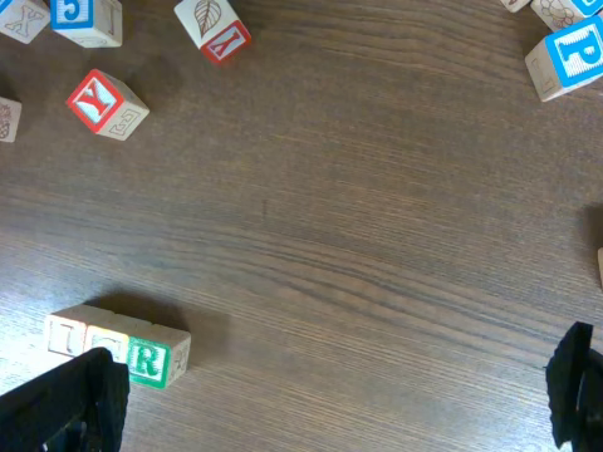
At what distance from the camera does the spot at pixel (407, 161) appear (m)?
Roughly 0.259m.
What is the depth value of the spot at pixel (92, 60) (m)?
Roughly 0.294m.
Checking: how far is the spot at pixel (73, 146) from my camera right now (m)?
Roughly 0.299m.
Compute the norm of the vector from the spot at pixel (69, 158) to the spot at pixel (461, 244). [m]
Roughly 0.280m.
